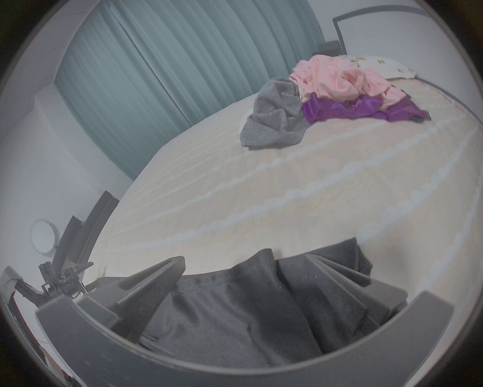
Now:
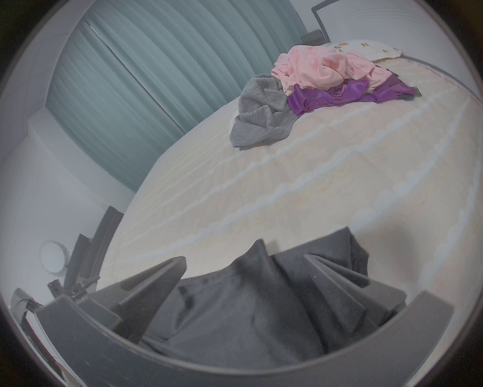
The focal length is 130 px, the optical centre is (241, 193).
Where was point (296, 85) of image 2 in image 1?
[314, 93]
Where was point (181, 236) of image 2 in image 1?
[180, 230]
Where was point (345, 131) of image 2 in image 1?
[356, 145]
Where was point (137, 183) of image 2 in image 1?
[136, 171]
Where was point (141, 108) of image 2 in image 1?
[150, 96]
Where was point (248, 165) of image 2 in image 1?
[257, 166]
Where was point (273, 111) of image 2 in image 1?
[288, 115]
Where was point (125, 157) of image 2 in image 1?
[127, 143]
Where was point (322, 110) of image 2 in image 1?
[335, 121]
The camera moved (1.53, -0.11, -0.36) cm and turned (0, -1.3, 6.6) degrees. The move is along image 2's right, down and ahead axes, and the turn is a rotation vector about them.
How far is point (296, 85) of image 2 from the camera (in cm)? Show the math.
Match in image 1: (314, 93)
Lens distortion: too large to triangulate
Depth ≈ 20.0 cm
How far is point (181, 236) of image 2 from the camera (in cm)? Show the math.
Match in image 1: (180, 230)
Lens distortion: too large to triangulate
Depth ≈ 21.7 cm
